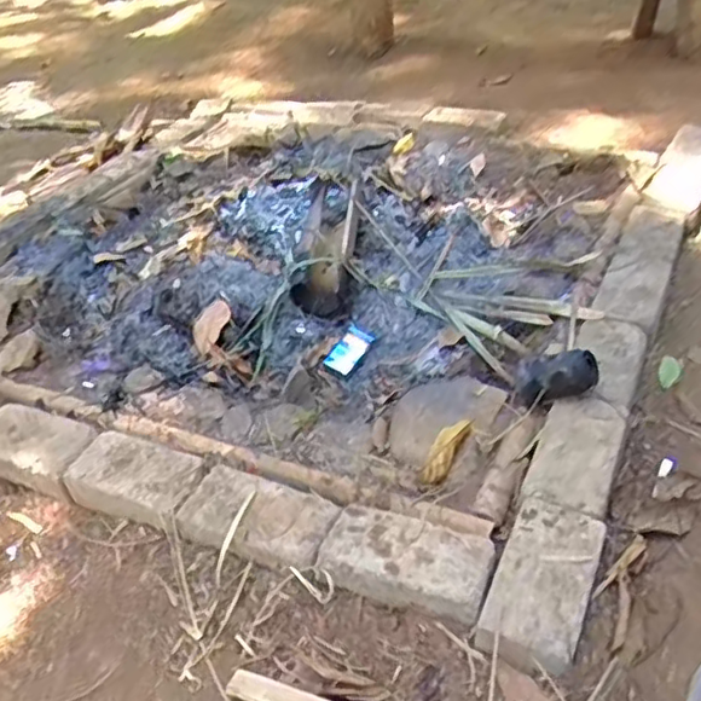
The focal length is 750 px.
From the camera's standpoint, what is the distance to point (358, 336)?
57.42 inches

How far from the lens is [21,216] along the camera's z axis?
6.190ft

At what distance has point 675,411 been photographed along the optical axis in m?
1.171

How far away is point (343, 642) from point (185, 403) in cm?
51.3

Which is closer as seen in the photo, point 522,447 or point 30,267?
point 522,447

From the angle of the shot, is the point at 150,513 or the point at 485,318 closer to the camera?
the point at 150,513

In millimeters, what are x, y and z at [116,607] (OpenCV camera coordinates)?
(-315, 346, 1006)

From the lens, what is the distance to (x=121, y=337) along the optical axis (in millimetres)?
1550

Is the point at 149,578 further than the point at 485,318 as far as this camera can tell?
No

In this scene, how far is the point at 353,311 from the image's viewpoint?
4.861 ft

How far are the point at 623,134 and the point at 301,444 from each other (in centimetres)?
178.7

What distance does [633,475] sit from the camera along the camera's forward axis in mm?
1057

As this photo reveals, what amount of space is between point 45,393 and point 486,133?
1387mm

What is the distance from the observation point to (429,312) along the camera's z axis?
1467 mm

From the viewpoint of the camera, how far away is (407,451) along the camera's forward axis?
43.93 inches

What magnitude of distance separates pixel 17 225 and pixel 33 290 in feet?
1.021

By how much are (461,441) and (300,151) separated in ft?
4.402

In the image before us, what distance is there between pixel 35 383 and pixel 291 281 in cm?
51.5

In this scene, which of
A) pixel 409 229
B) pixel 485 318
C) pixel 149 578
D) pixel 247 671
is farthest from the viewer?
pixel 409 229

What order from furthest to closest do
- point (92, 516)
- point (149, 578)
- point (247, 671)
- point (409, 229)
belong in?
1. point (409, 229)
2. point (92, 516)
3. point (149, 578)
4. point (247, 671)

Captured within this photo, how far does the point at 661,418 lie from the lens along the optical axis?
45.60 inches

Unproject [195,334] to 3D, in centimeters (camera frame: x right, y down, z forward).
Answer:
(-30.5, -3.2, 146.7)

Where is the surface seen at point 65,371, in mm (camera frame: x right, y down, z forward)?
(-527, 39, 1384)
